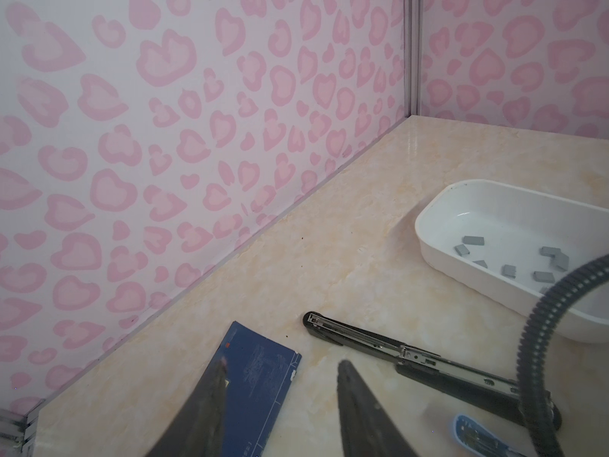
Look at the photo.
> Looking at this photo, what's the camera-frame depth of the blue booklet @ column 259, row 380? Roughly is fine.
37cm
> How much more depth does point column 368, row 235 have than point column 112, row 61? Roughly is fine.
16cm
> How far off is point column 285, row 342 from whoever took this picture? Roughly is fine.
42cm
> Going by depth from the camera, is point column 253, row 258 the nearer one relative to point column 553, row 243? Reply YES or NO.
NO
